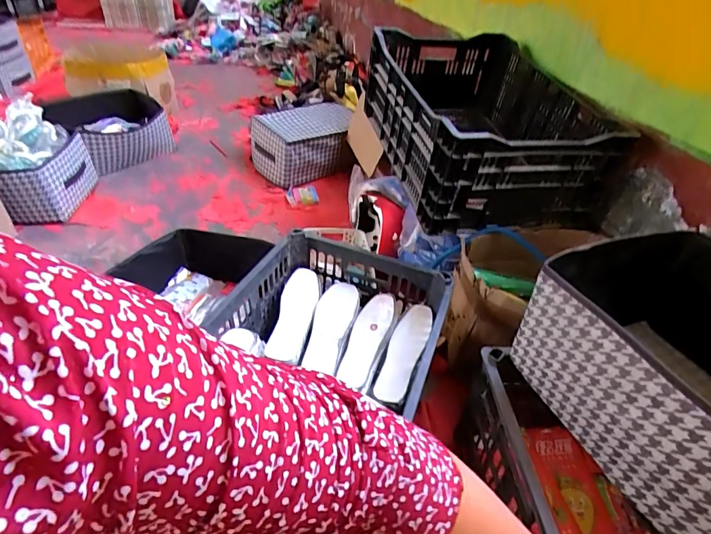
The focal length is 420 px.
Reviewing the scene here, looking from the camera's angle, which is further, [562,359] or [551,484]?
[551,484]

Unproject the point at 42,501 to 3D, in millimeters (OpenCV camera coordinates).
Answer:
(-98, 73, 133)

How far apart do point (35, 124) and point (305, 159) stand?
2.940 ft

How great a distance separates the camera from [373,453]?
243 millimetres

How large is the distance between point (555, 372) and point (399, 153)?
668mm

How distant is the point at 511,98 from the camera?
113.4cm

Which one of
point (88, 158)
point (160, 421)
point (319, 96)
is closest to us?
point (160, 421)

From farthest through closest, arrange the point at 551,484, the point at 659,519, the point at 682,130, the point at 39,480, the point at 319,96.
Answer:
1. the point at 319,96
2. the point at 682,130
3. the point at 551,484
4. the point at 659,519
5. the point at 39,480

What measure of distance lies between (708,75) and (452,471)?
2.853ft

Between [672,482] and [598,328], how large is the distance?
0.161 metres

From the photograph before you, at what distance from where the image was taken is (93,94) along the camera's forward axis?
2026mm

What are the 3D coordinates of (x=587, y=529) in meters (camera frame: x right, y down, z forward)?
(0.356, 0.403, 0.652)

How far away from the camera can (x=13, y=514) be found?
0.129 meters

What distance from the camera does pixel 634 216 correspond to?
903mm

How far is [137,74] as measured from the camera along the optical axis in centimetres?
205.3

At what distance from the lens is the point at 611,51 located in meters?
0.886

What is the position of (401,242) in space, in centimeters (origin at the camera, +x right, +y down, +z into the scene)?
(11.7, -6.2, 108.8)

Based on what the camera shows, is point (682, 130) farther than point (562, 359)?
Yes

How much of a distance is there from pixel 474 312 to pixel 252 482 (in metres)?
0.687

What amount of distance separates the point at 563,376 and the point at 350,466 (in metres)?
0.402

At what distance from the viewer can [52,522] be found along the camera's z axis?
13.4 cm

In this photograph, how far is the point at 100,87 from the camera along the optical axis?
6.692ft

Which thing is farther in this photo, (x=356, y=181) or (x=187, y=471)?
(x=356, y=181)
